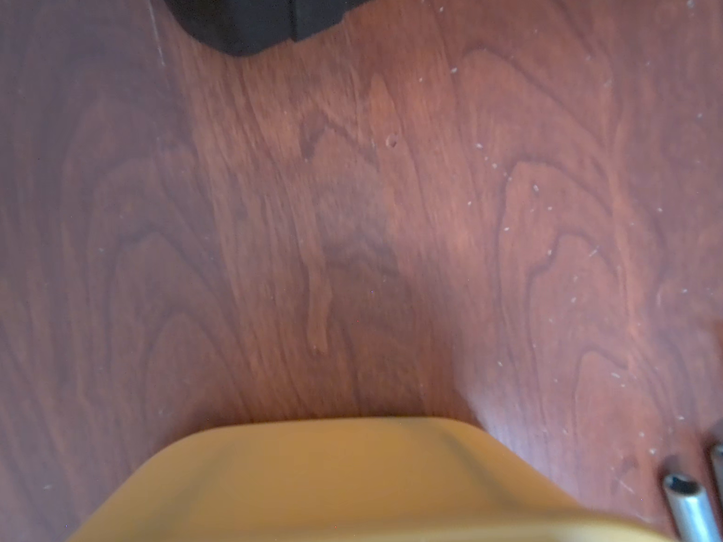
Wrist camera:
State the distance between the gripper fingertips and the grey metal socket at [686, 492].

The grey metal socket at [686, 492] sits 6 in from the gripper's fingertips.

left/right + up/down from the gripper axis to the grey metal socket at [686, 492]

To line the gripper up with the grey metal socket at [686, 492] in its own frame, it should move 6 in to the right and 2 in down.

